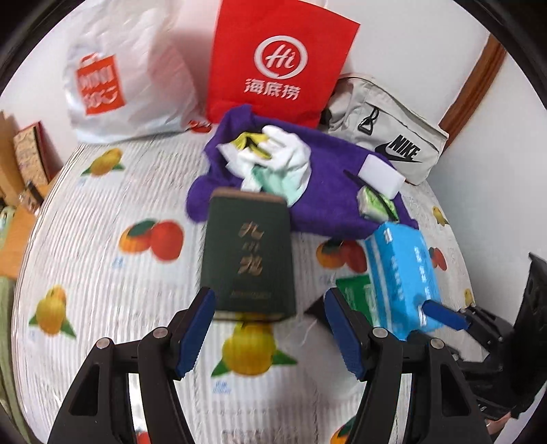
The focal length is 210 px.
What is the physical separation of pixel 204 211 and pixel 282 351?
0.574 feet

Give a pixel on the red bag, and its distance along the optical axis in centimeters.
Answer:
[280, 65], 26.1 centimeters

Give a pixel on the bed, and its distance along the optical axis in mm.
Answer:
(102, 273), 179 mm

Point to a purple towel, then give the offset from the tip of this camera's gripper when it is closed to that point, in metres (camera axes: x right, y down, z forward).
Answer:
(328, 202), offset (0.088, -0.088, 0.177)

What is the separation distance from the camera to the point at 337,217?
0.832 feet

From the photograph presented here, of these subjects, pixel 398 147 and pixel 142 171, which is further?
pixel 398 147

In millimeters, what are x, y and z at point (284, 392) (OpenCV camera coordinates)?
(15, 157, 170)

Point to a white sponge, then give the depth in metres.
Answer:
(382, 174), 0.327 metres

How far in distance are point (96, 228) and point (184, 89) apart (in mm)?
256

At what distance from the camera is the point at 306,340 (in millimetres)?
205

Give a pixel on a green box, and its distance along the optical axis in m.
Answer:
(247, 256), 0.169 m

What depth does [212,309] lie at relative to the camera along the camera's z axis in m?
0.108

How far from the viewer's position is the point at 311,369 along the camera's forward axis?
18.8 centimetres

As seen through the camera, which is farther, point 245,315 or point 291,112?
point 291,112

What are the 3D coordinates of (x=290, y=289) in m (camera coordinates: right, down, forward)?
(0.016, 0.042, 0.166)

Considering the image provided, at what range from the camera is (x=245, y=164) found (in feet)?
0.857

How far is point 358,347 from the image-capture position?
0.069 m

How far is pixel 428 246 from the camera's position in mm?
339

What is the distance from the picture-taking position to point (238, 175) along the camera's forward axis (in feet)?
0.904

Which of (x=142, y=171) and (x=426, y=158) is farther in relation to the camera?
(x=426, y=158)

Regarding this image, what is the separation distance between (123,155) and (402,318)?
0.461m
